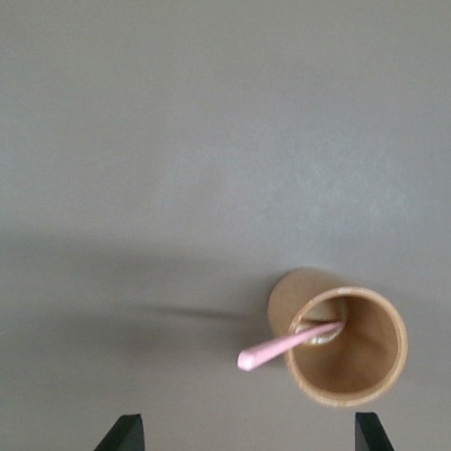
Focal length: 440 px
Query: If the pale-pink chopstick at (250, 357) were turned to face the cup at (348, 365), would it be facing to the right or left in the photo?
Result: Right.
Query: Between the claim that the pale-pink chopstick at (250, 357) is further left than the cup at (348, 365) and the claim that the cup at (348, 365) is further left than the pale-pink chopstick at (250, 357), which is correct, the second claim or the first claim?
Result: The first claim.
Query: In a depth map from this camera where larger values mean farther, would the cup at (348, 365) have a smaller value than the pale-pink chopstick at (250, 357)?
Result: No.
